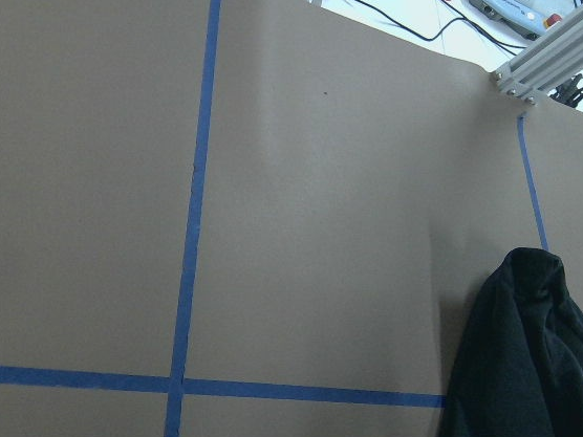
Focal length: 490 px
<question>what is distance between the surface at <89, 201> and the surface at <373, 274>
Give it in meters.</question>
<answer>~0.241 m</answer>
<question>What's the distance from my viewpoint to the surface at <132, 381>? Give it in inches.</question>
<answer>Its depth is about 12.3 in.</answer>
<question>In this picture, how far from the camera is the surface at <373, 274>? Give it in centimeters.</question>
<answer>Around 43.1 cm.</answer>
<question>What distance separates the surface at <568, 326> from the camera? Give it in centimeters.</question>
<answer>Roughly 44.6 cm from the viewpoint.</answer>
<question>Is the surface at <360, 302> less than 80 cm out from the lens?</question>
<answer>Yes.</answer>
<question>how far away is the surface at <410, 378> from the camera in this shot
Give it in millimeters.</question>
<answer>407 mm or so.</answer>
